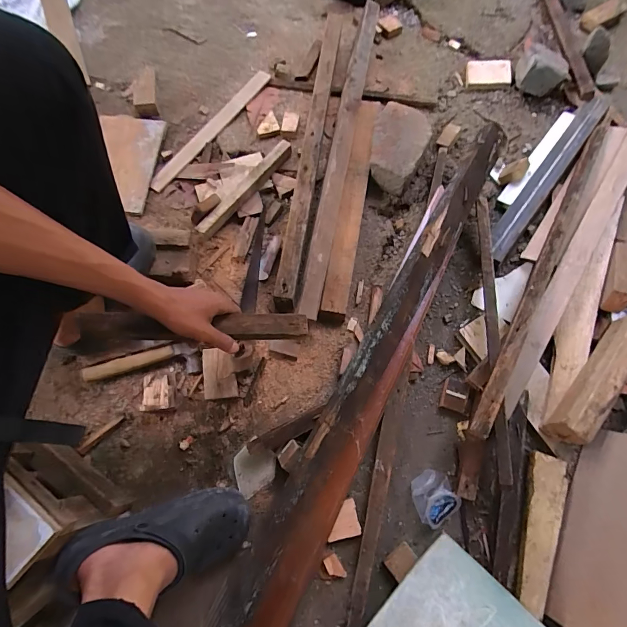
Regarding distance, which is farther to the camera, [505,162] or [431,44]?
[431,44]

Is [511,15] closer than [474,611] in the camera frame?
No

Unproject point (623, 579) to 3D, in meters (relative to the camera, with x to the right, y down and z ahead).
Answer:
(0.462, 0.399, 0.518)

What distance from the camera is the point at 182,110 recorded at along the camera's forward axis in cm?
96.9

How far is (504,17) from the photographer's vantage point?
119.1cm

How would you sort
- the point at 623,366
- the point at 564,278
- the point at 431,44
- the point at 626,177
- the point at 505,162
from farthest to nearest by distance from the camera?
the point at 431,44 → the point at 505,162 → the point at 626,177 → the point at 564,278 → the point at 623,366

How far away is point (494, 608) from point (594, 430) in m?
0.337

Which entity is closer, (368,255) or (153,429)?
(153,429)

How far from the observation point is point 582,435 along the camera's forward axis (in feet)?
2.018

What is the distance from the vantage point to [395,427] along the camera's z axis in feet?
2.200

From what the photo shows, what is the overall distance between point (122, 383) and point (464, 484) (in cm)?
67.5

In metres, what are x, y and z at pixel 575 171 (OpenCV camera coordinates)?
(0.595, -0.318, 0.852)

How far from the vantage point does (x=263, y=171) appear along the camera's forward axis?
0.889 metres

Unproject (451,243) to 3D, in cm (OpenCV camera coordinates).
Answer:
(29.0, -14.2, 78.0)

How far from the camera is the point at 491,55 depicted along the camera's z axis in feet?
3.689

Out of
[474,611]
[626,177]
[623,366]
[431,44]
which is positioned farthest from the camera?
[431,44]

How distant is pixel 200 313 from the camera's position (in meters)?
0.477

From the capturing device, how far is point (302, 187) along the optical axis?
0.827m

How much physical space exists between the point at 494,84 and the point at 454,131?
216 mm

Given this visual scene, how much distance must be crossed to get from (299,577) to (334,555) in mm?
69

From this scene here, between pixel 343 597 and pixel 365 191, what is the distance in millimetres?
817

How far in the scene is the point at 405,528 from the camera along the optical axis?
0.632 meters

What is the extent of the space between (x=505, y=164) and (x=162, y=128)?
0.860 meters
